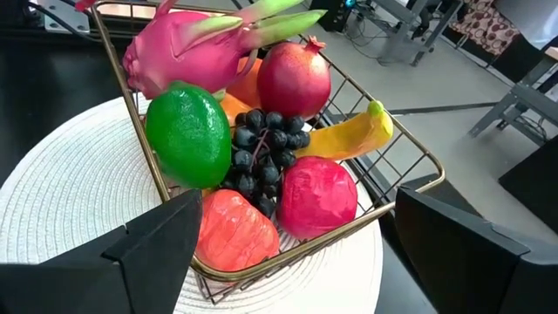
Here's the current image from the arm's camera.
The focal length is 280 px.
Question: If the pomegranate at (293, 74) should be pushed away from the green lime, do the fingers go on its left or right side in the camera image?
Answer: left

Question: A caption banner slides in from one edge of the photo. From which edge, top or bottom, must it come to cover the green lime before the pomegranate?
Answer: bottom

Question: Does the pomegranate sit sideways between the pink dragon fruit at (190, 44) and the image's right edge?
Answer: yes

